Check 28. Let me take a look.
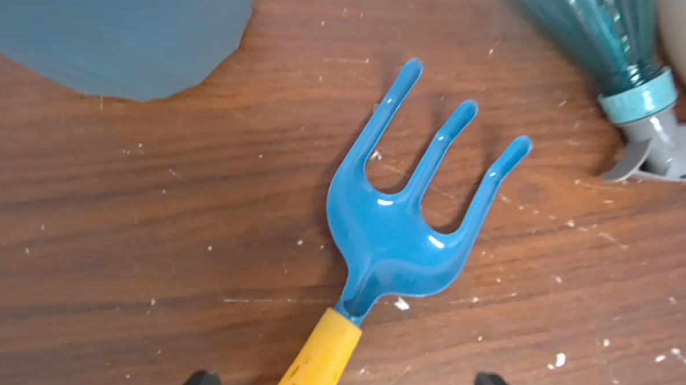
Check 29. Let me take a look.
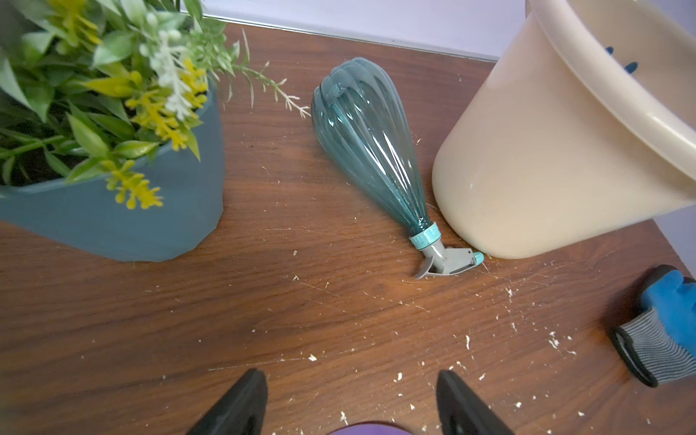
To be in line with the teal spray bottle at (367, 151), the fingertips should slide 2 cm to the right.
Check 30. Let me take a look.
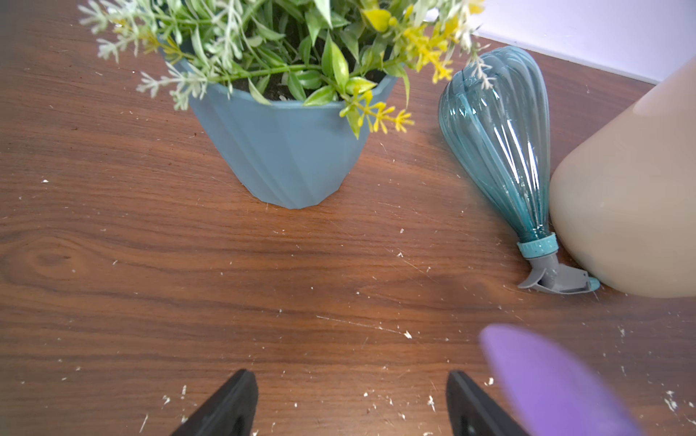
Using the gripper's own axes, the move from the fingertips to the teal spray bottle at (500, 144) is 14 cm to the right, 6 cm up and 18 cm forward.
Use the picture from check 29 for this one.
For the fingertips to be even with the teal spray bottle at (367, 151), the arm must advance 18 cm.
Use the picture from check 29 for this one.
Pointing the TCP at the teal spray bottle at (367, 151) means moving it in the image up.
